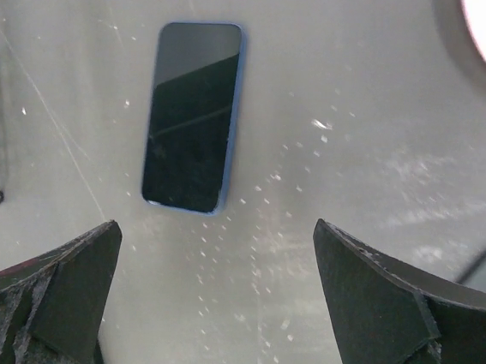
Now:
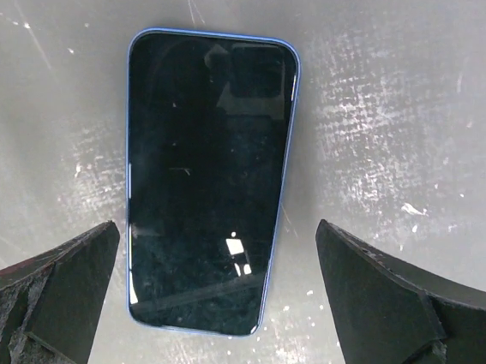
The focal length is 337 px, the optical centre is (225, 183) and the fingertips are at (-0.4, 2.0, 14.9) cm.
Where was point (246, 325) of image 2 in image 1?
[211, 204]
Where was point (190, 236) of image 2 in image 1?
[181, 139]
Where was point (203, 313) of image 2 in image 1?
[185, 194]
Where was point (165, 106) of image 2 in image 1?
[174, 67]
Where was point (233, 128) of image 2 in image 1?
[207, 74]
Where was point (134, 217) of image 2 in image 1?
[151, 129]
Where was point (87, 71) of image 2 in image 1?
[139, 49]
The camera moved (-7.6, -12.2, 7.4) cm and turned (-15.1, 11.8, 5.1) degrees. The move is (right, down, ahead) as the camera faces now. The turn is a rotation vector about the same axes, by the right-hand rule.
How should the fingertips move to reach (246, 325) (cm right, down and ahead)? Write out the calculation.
Same point in image 1: (211, 204)
Lens distortion: small
With the camera's turn undone = (211, 204) rotated by (15.1, -11.8, -5.1) degrees = (137, 118)
Shift in y = 118 - 325 = -207 px
Pixels from centre = 118 - 183 = -65 px
Depth = (focal length · move down - pixels from centre · move ahead) / shift = (337 · (-12.2) - (-65) · 7.4) / (-207) = (-4111.4 - (-481)) / (-207) = -3630.4 / (-207) = 17.5 cm
Right of the camera = (x - centre x) · depth / focal length = (246 - 225) · 17.5 / 337 = 1.1 cm
Down from the camera = (y - centre y) · depth / focal length = (325 - 183) · 17.5 / 337 = 7.4 cm
From the fingertips = (right, down, depth) - fingertips = (1.1, 7.4, 17.5) - (-0.4, 2.0, 14.9) = (1.5, 5.4, 2.6) cm
Between the fingers? no
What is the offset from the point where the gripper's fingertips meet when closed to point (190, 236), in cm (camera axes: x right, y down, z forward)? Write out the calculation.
Same point in image 1: (181, 139)
Lens distortion: small
With the camera's turn undone = (181, 139) rotated by (15.1, -11.8, -5.1) degrees = (92, 46)
Shift in y = 46 - 236 = -190 px
Pixels from centre = 46 - 183 = -137 px
Depth = (focal length · move down - pixels from centre · move ahead) / shift = (337 · (-12.2) - (-137) · 7.4) / (-190) = (-4111.4 - (-1013.8)) / (-190) = -3097.6 / (-190) = 16.3 cm
Right of the camera = (x - centre x) · depth / focal length = (190 - 225) · 16.3 / 337 = -1.7 cm
Down from the camera = (y - centre y) · depth / focal length = (236 - 183) · 16.3 / 337 = 2.6 cm
From the fingertips = (right, down, depth) - fingertips = (-1.7, 2.6, 16.3) - (-0.4, 2.0, 14.9) = (-1.3, 0.6, 1.4) cm
Between the fingers? maybe
